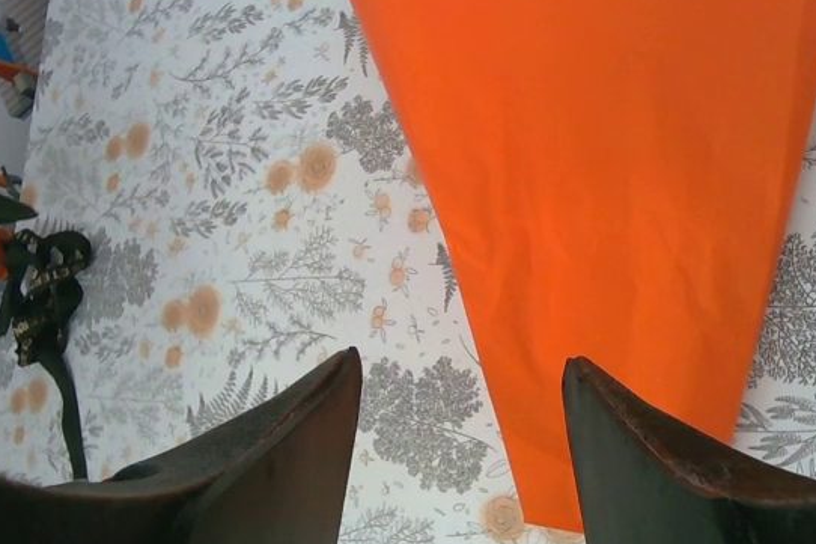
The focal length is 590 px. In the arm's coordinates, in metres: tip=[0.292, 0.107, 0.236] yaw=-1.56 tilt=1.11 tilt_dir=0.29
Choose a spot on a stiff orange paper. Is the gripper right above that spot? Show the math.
Stiff orange paper: pixel (602, 89)
Going straight down, the gripper lands at: (652, 379)
Offset right in the picture ≈ -0.002 m
Offset up in the picture ≈ 0.147 m
Picture right, in the arm's axes = (cos(yaw), sin(yaw)) = (cos(-1.56), sin(-1.56)) = (0.011, -1.000)
Picture up, in the arm's axes = (-sin(yaw), cos(yaw)) = (1.000, 0.011)
Move = offset right * picture right + offset up * picture up = -0.002 * (0.011, -1.000) + 0.147 * (1.000, 0.011) = (0.147, 0.004) m
Goal = tip + move = (0.292, 0.107) + (0.147, 0.004) = (0.439, 0.111) m
Length of the move = sqrt(0.147^2 + 0.004^2) = 0.147 m
Lined up (within 0.02 m)? 0.147 >= 0.02, so no
